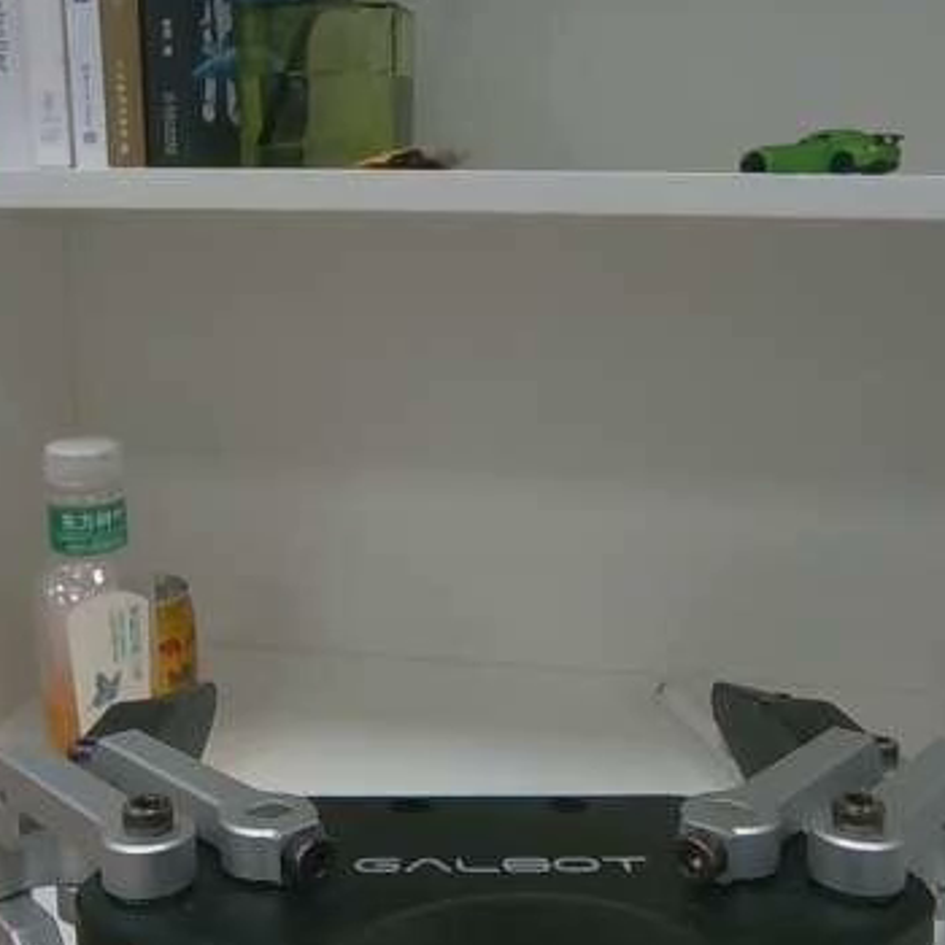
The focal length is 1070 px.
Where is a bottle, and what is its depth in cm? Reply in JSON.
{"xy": [328, 55], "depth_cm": 56.7}
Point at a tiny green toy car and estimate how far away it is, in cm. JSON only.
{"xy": [830, 149], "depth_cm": 54.0}
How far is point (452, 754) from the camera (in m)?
0.65
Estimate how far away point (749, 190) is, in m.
0.45
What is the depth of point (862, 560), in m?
0.72
